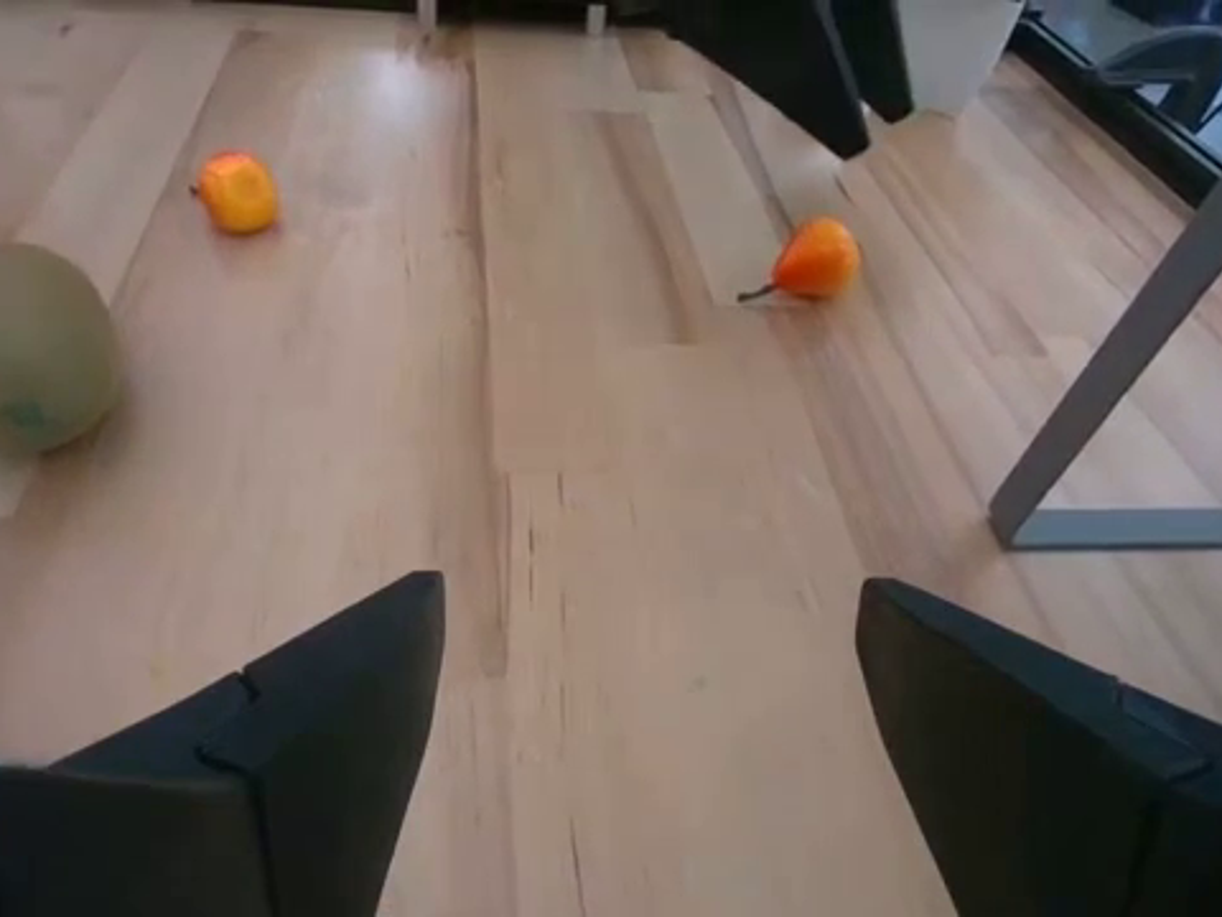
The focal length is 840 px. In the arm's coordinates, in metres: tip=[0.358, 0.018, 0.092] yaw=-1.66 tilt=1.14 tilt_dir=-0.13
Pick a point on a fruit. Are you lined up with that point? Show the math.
Fruit: at (6, 329)
Spot straight below the gripper: (598, 885)
Gap right in the picture ≈ -0.165 m
Gap up in the picture ≈ 0.121 m
Picture right, in the arm's axes = (cos(yaw), sin(yaw)) = (cos(-1.66), sin(-1.66)) = (-0.089, -0.996)
Picture up, in the arm's axes = (-sin(yaw), cos(yaw)) = (0.996, -0.089)
Move = gap right × picture right + gap up × picture up = -0.165 × (-0.089, -0.996) + 0.121 × (0.996, -0.089) = (0.135, 0.154) m
Goal = tip + move = (0.358, 0.018) + (0.135, 0.154) = (0.493, 0.172) m
Length of the move = √(0.135² + 0.154²) = 0.205 m
Lined up (within 0.02 m)? 0.205 ≥ 0.02, so no
